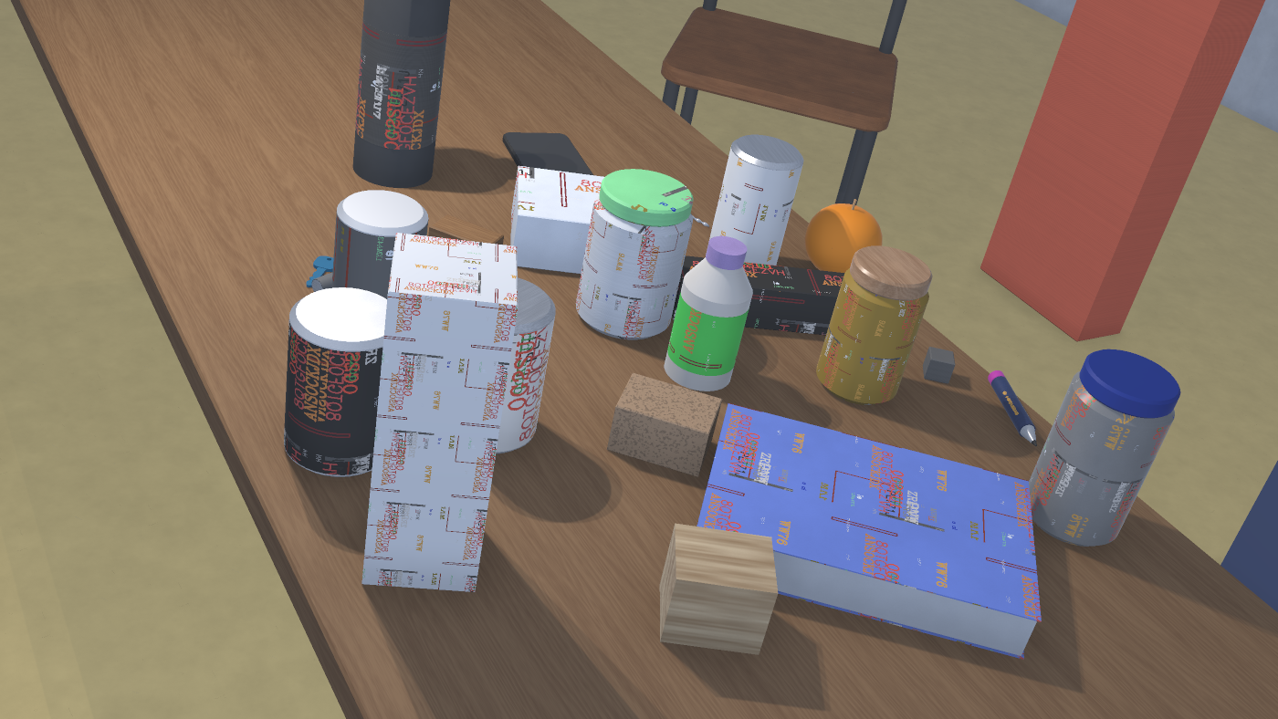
Estimate the jar @ (x=874, y=325)'s real width, not how big it looks in the image. Say it as you would aloud.
Sixty-seven millimetres.
depth of the can @ (x=334, y=380)
Say it as you would aloud.
Eight hundred sixty-six millimetres.
Tell me how long the jar @ (x=874, y=325) is, end to end. Say it as you would aloud.
One hundred twenty-nine millimetres.
How far is the marker @ (x=1012, y=406) from me, looking through this camera? Say it as you would aloud.
One thousand one hundred twenty-three millimetres.
How far away from the viewer does the jar @ (x=874, y=325) sit? Say it as you would aloud.
One thousand fifty-nine millimetres.
